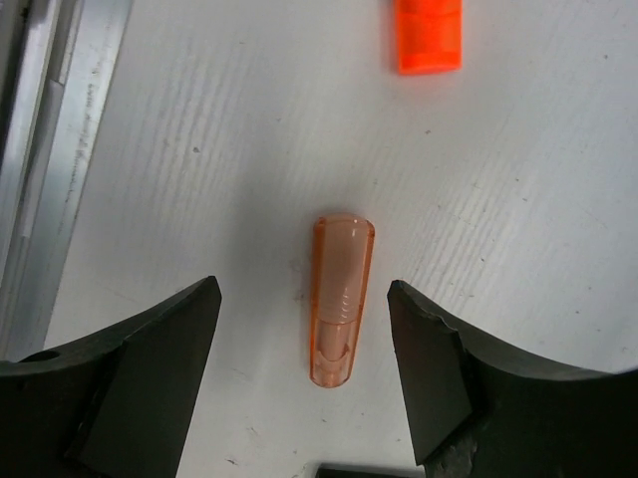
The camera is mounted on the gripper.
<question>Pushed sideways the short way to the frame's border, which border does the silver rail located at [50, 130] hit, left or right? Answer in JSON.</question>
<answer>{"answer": "left"}</answer>
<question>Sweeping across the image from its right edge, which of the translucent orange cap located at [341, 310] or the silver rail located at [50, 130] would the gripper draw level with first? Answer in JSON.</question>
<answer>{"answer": "the translucent orange cap"}</answer>
